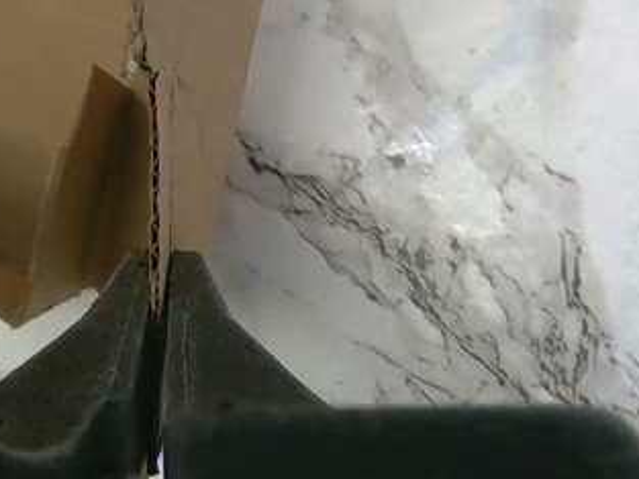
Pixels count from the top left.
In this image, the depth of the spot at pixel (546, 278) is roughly 9 inches.
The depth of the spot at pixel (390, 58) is 9 inches.
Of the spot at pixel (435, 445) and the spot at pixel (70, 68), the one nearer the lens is the spot at pixel (435, 445).
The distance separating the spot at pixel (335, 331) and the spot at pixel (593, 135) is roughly 3 inches.
